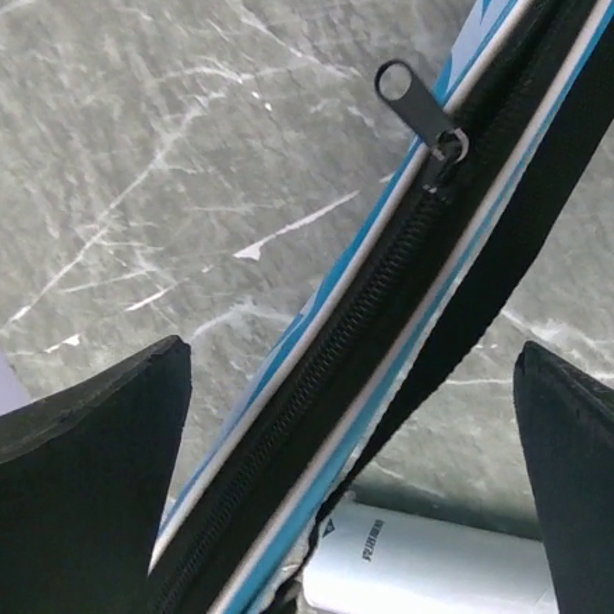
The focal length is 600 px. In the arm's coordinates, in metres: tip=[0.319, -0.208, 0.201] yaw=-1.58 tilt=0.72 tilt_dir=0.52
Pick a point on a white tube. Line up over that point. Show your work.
White tube: at (398, 561)
Going straight down, the gripper lands at: (515, 224)
Offset right in the picture ≈ -0.044 m
Offset up in the picture ≈ -0.196 m
Picture right, in the arm's axes = (cos(yaw), sin(yaw)) = (cos(-1.58), sin(-1.58)) = (-0.009, -1.000)
Picture up, in the arm's axes = (-sin(yaw), cos(yaw)) = (1.000, -0.009)
Move = offset right × picture right + offset up × picture up = -0.044 × (-0.009, -1.000) + (-0.196) × (1.000, -0.009) = (-0.196, 0.046) m
New position = tip + move = (0.319, -0.208) + (-0.196, 0.046) = (0.123, -0.162) m
Length of the move = √((-0.196)² + 0.046²) = 0.201 m
Lined up before the move (within 0.02 m)? 0.201 ≥ 0.02, so no
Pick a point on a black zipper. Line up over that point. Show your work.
Black zipper: at (496, 122)
Going straight down, the gripper lands at: (515, 224)
Offset right in the picture ≈ 0.030 m (as if seen from straight overhead; perspective puts the point's pixel left of the landing spot)
Offset up in the picture ≈ 0.055 m
Picture right, in the arm's axes = (cos(yaw), sin(yaw)) = (cos(-1.58), sin(-1.58)) = (-0.009, -1.000)
Picture up, in the arm's axes = (-sin(yaw), cos(yaw)) = (1.000, -0.009)
Move = offset right × picture right + offset up × picture up = 0.030 × (-0.009, -1.000) + 0.055 × (1.000, -0.009) = (0.055, -0.030) m
New position = tip + move = (0.319, -0.208) + (0.055, -0.030) = (0.374, -0.238) m
Length of the move = √(0.055² + (-0.030)²) = 0.063 m
Lined up before the move (within 0.02 m)? 0.063 ≥ 0.02, so no
